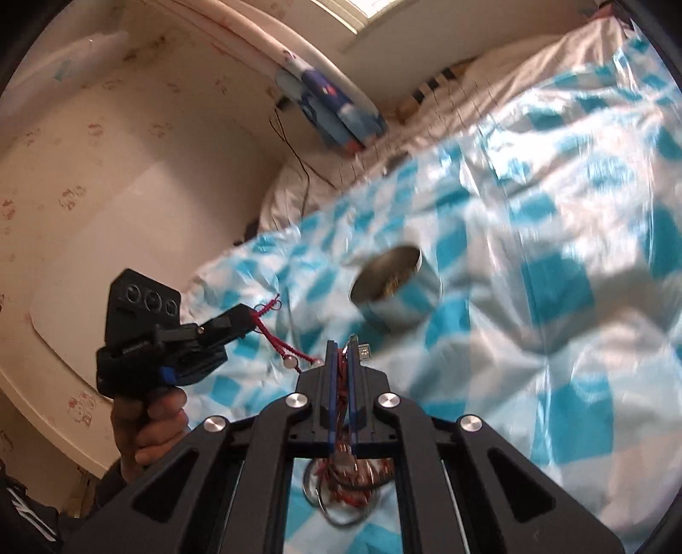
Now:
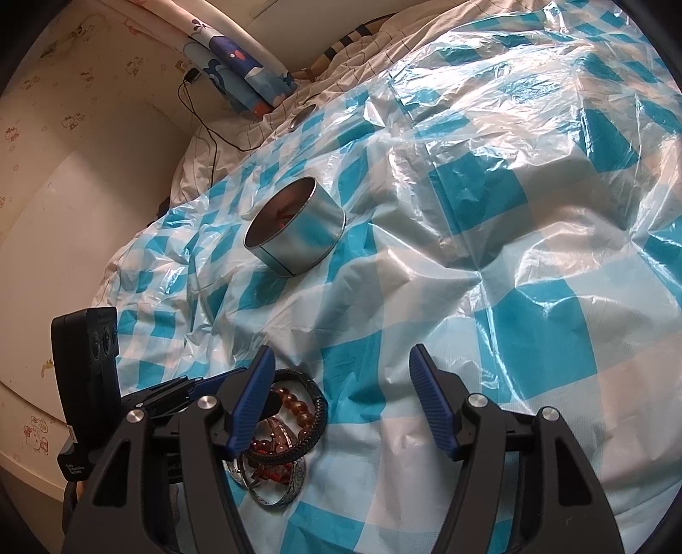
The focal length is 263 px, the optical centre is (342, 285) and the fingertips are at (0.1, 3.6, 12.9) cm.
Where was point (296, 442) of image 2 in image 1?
[377, 477]
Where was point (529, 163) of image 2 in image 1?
[601, 269]
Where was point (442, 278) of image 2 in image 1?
[519, 363]
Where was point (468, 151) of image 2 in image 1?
[556, 251]
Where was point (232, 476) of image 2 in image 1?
[307, 495]
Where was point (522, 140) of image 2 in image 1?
[599, 242]
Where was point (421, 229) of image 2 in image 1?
[508, 316]
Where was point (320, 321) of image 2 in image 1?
[415, 382]
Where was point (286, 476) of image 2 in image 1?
[362, 502]
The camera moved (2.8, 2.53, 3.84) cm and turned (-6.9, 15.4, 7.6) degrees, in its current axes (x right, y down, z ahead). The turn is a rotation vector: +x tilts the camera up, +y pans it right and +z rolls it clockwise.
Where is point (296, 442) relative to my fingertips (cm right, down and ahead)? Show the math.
Same point in image 1: (377, 477)
Lens distortion: too large to triangulate
Depth by eye ≈ 14.6 cm
Right of the camera ≈ -2.9 cm
Down from the camera ≈ 10.1 cm
Offset = (right, down, depth) - fingertips = (-2.9, 10.1, 14.6) - (0.1, 3.6, 12.9) = (-3.0, 6.5, 1.7) cm
Would the fingertips close on that exact spot? no
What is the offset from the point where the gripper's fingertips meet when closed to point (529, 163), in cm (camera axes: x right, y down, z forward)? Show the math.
Same point in image 1: (601, 269)
Lens distortion: too large to triangulate
Depth by eye ≈ 12.0 cm
Right of the camera ≈ 11.7 cm
Down from the camera ≈ -7.6 cm
Offset = (right, down, depth) - fingertips = (11.7, -7.6, 12.0) - (0.1, 3.6, 12.9) = (11.6, -11.2, -0.9) cm
Would the fingertips close on that exact spot? no
